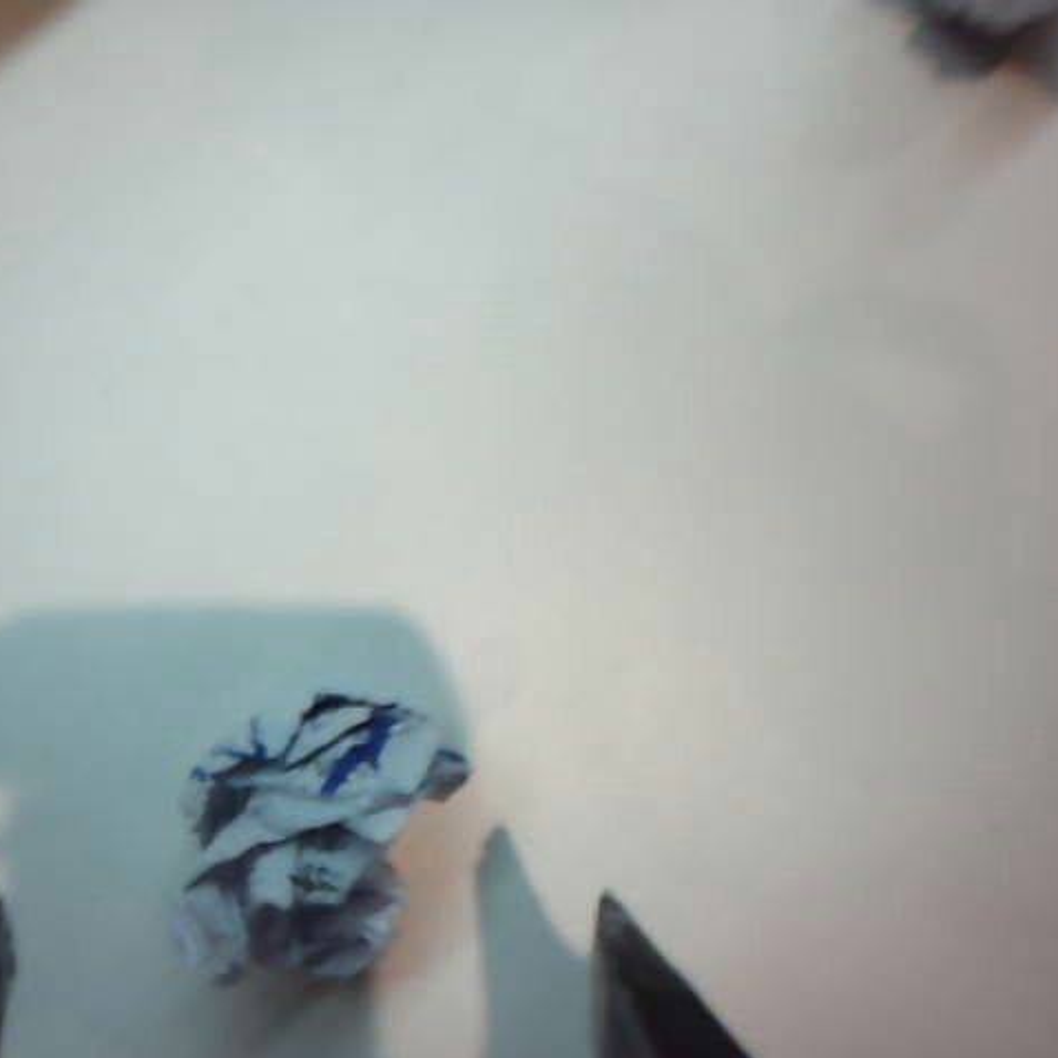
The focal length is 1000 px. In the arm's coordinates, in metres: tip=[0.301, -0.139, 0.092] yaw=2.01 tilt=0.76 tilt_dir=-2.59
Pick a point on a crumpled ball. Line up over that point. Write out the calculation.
Crumpled ball: at (310, 837)
Spot straight below the gripper: (348, 897)
Gap right in the image ≈ -0.006 m
Gap up in the image ≈ 0.007 m
Image right, in the arm's axes = (cos(yaw), sin(yaw)) = (cos(2.01), sin(2.01)) = (-0.425, 0.905)
Image up, in the arm's axes = (-sin(yaw), cos(yaw)) = (-0.905, -0.425)
Move = gap right × image right + gap up × image up = -0.006 × (-0.425, 0.905) + 0.007 × (-0.905, -0.425) = (-0.004, -0.008) m
Target = tip + move = (0.301, -0.139) + (-0.004, -0.008) = (0.297, -0.147) m
Length of the move = √((-0.004)² + (-0.008)²) = 0.009 m
Lined up before the move (within 0.02 m)? 0.009 < 0.02, so yes
